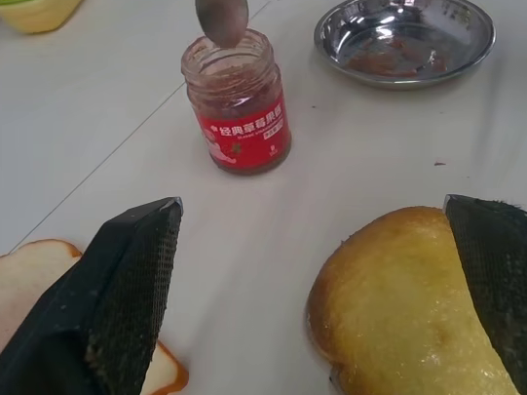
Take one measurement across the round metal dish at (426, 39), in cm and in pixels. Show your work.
Real size ≈ 13.6 cm
Edges: (314, 39), (494, 39)
Size in the image = 494 − 314 = 180 px
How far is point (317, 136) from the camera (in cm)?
27.3
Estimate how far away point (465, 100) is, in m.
0.276
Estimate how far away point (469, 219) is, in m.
0.092
